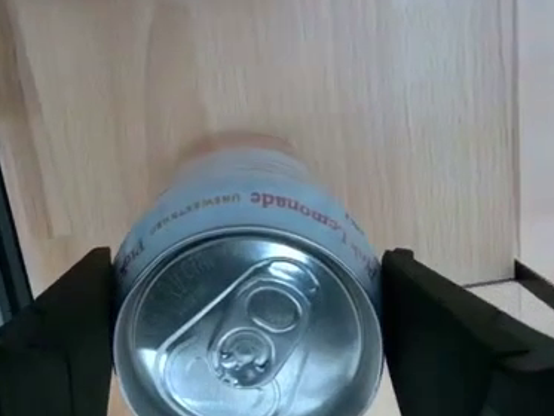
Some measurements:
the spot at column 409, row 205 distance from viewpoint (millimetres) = 227
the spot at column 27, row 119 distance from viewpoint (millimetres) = 237
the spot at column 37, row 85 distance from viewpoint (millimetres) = 193
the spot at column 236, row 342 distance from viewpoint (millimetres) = 98
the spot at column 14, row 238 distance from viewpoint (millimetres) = 253
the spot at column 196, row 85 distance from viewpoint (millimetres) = 200
